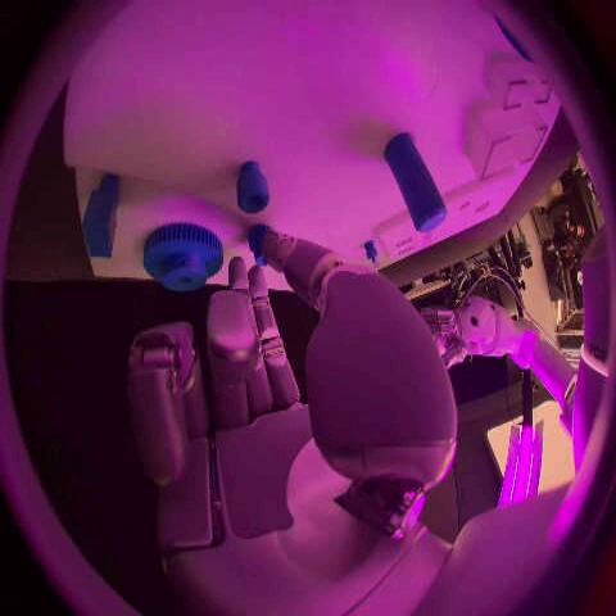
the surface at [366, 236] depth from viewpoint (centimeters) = 17.8
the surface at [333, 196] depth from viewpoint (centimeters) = 9.9
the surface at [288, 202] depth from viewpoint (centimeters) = 9.5
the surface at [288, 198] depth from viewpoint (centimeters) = 9.1
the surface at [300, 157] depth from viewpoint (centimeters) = 6.6
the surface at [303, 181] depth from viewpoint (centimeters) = 8.1
